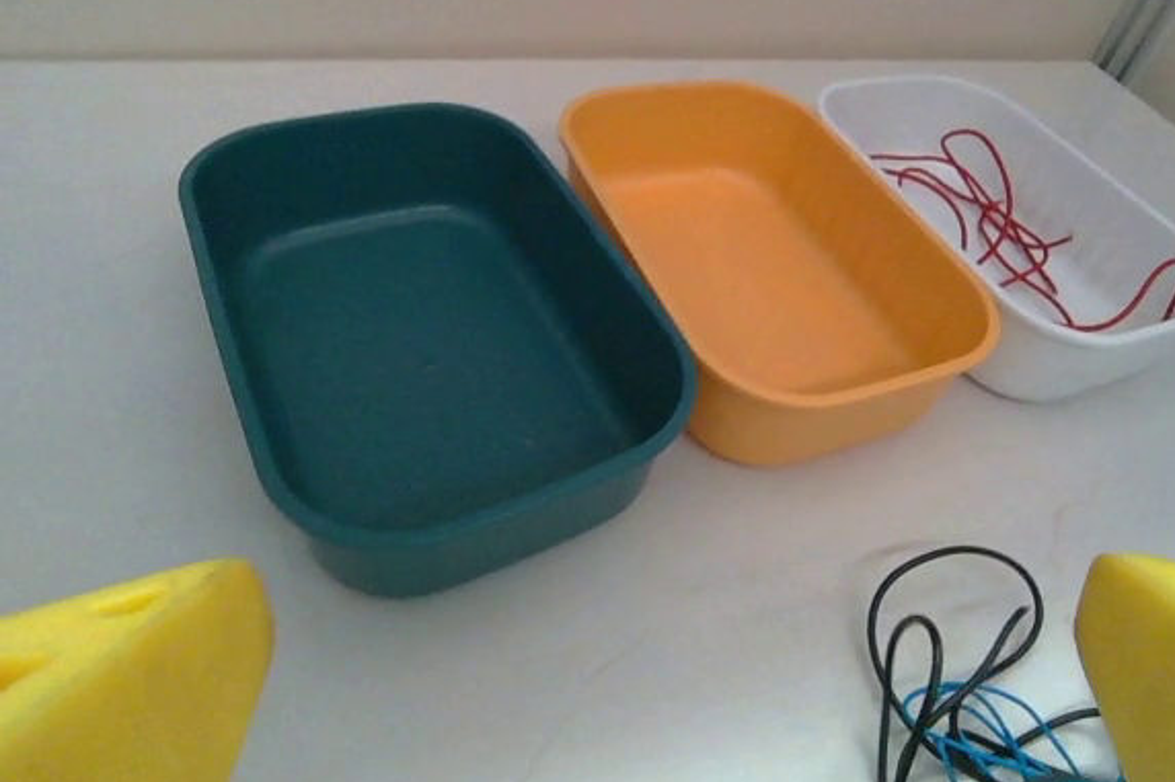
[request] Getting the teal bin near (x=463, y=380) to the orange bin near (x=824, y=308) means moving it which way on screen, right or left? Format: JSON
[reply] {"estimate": "right"}
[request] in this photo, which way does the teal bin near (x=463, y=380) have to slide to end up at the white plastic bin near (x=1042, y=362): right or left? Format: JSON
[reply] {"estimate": "right"}
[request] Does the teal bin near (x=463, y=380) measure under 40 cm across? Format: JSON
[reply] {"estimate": true}
